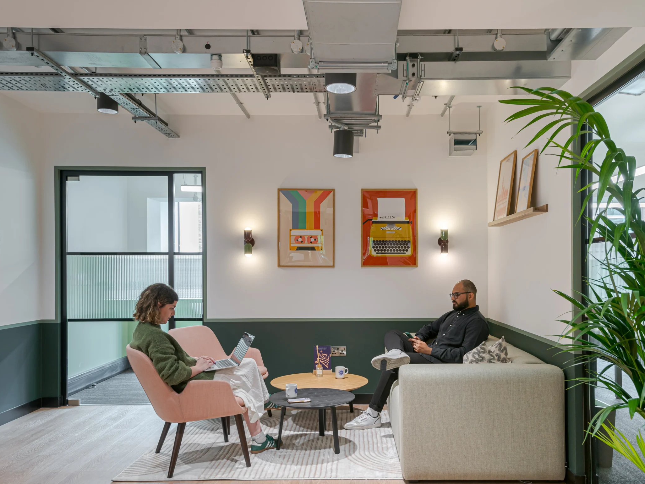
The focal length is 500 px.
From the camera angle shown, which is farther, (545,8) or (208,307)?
(208,307)

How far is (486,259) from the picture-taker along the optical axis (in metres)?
5.37

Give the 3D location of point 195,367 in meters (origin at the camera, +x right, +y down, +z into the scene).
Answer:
(-0.90, 0.89, 3.54)

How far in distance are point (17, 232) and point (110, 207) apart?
918 millimetres

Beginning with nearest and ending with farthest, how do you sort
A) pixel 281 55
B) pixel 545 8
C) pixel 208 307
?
1. pixel 545 8
2. pixel 281 55
3. pixel 208 307

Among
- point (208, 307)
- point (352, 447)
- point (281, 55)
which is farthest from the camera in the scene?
point (208, 307)

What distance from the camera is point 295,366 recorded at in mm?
5299

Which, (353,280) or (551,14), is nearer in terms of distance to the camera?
(551,14)

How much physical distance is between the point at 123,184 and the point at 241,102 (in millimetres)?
1658

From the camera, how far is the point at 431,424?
11.0 ft

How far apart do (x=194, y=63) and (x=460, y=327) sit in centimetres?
304

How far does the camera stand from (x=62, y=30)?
10.1 ft

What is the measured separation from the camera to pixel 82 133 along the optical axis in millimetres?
5313

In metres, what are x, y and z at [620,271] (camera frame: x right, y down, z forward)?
(1.21, 0.12, 2.08)

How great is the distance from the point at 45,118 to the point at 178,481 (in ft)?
13.3

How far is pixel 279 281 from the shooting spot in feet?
17.5

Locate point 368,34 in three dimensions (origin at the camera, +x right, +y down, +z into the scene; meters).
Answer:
(0.22, -1.02, 2.46)

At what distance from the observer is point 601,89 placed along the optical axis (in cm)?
309

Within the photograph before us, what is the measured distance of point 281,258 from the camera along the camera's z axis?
5344 millimetres

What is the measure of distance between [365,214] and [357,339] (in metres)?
1.32

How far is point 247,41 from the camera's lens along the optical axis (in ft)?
9.87

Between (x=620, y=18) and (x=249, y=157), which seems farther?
(x=249, y=157)

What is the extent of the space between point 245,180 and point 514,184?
8.81 ft
